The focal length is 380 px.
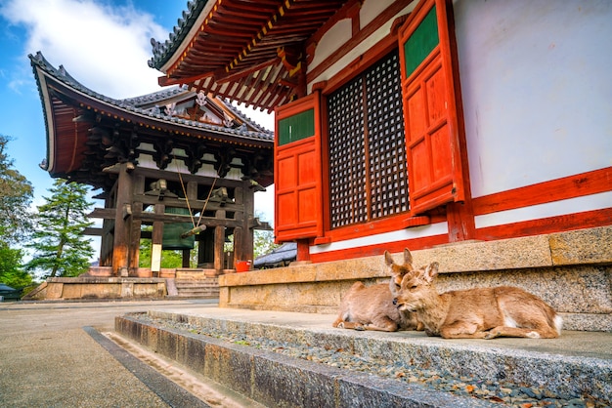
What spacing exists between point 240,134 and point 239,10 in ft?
38.7

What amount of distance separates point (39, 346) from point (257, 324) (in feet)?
10.6

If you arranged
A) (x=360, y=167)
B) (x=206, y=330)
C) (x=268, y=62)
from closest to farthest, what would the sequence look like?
(x=206, y=330), (x=360, y=167), (x=268, y=62)

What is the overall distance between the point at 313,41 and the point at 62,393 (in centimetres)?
714

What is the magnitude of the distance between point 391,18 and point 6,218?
97.9 ft

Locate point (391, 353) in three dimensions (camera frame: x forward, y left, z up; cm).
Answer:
(267, -60, -105)

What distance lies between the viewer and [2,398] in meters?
2.78

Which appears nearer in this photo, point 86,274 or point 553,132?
point 553,132

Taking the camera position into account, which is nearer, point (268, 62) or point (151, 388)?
point (151, 388)

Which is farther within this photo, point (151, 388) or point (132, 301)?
point (132, 301)

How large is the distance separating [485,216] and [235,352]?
3216 mm

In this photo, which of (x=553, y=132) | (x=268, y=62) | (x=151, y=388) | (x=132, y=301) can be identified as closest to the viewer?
(x=151, y=388)

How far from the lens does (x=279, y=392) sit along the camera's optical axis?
243 centimetres

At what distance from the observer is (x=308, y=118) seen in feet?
25.0

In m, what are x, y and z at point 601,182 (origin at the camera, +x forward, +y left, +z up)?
(3.49, -2.71, 0.20)

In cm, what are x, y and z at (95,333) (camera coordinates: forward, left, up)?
(629, 347, -214)

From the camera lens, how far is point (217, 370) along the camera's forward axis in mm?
3160

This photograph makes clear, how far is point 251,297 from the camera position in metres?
7.41

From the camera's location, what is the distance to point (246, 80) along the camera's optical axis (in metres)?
9.34

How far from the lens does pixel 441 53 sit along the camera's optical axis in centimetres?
459

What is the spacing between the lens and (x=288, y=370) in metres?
2.35

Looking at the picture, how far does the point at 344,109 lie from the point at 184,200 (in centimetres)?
1240

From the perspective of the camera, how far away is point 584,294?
3.16 m
